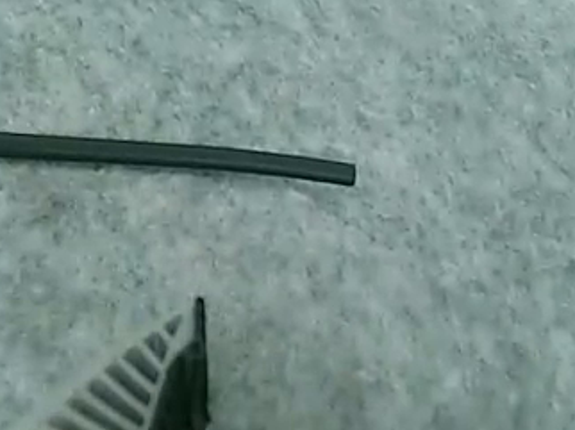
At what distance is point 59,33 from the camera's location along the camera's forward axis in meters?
0.178

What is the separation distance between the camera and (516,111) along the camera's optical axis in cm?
25.5

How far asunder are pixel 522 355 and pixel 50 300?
12.5 centimetres

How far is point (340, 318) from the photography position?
189 mm

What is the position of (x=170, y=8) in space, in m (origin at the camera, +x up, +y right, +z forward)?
(0.051, -0.029, 0.196)

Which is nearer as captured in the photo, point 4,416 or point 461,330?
point 4,416

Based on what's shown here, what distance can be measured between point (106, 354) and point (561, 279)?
0.454 feet

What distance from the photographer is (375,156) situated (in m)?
0.214

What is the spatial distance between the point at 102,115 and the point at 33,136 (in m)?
0.017

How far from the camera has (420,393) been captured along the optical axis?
7.60 inches

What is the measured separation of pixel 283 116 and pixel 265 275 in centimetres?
4.3

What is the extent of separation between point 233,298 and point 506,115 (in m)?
0.121

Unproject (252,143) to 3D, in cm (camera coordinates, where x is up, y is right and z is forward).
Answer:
(1.7, -0.8, 19.4)

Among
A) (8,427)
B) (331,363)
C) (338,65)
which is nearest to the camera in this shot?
(8,427)

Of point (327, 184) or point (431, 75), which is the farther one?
point (431, 75)

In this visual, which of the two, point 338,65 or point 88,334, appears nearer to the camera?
point 88,334

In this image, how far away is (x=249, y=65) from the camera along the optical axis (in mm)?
202

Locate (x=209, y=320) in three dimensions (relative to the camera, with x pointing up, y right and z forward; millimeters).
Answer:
(-22, -16, 172)

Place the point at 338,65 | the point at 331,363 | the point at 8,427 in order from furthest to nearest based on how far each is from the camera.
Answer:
1. the point at 338,65
2. the point at 331,363
3. the point at 8,427

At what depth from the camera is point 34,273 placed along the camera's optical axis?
156mm

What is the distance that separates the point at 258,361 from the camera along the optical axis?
0.174 m

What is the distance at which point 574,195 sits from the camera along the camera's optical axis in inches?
10.00

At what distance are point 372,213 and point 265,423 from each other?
2.46 inches
